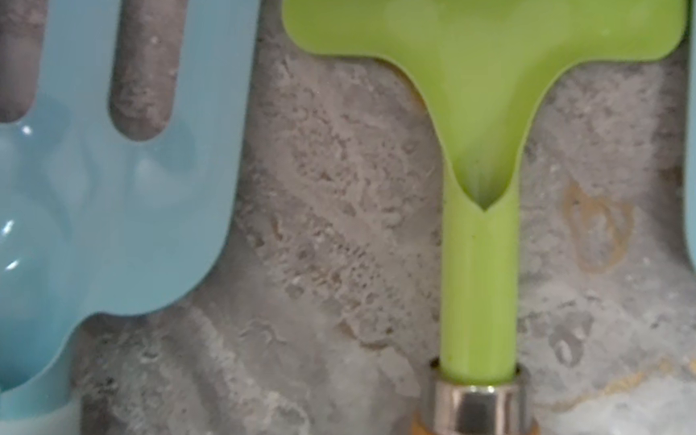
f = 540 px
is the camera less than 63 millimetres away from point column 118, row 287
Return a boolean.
False
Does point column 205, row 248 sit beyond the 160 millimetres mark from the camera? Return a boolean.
False
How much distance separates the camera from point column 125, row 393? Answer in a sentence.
From where the picture was taken, point column 125, row 393 is about 114 millimetres away.
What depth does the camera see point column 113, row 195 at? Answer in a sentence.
From the lens, point column 113, row 195 is about 104 millimetres away.
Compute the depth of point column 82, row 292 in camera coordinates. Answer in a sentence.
From the viewpoint of this photo, point column 82, row 292 is 103 millimetres away.
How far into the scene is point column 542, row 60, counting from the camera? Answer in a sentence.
Point column 542, row 60 lies at roughly 84 millimetres from the camera.
